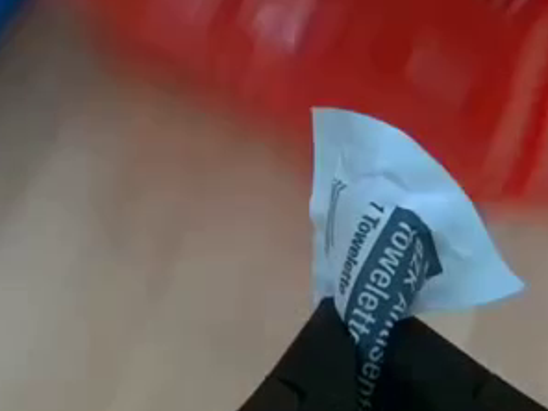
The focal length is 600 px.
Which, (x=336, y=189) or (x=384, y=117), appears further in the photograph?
(x=384, y=117)

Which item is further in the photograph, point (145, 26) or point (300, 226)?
point (300, 226)

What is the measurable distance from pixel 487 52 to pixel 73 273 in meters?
0.157

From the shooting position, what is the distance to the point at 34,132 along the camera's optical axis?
173 millimetres

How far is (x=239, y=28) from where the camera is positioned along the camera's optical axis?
193mm

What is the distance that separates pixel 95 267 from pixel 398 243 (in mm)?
102

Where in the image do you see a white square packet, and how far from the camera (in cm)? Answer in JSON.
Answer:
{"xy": [391, 243], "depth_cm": 9.3}

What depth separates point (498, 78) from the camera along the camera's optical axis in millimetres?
210

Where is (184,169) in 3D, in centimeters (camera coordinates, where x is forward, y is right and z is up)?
(18.0, -2.6, 1.1)

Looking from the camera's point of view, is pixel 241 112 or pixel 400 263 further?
pixel 241 112

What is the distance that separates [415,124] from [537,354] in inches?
3.32

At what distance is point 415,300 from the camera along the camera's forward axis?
94mm

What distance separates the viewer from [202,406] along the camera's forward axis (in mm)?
164

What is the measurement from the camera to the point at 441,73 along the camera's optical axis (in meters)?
0.205

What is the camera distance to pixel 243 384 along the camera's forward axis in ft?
0.552

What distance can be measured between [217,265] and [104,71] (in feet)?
0.221

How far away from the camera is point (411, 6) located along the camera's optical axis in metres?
0.209

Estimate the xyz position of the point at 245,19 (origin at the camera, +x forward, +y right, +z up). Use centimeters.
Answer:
(19.4, -0.9, 6.0)
